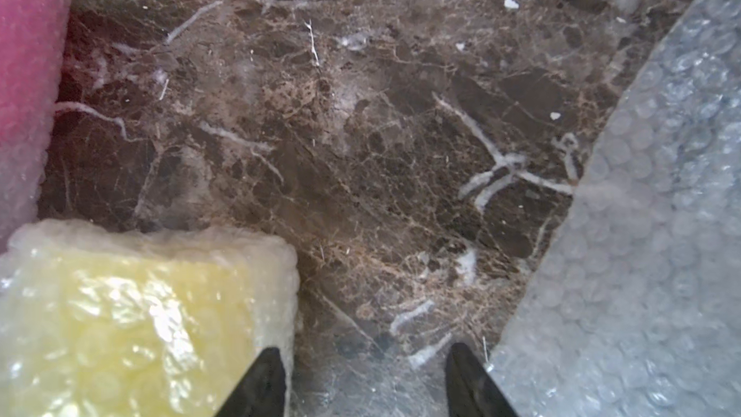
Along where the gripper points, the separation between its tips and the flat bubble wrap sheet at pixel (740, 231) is 0.06 m.
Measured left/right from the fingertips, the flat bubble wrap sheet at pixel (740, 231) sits 0.15 m to the right.
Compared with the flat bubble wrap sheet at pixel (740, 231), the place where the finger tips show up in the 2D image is lower.
